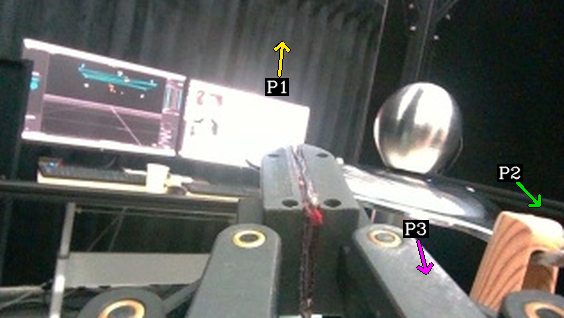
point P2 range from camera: 1.2 meters
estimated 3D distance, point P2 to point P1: 1.5 meters
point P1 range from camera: 2.2 meters
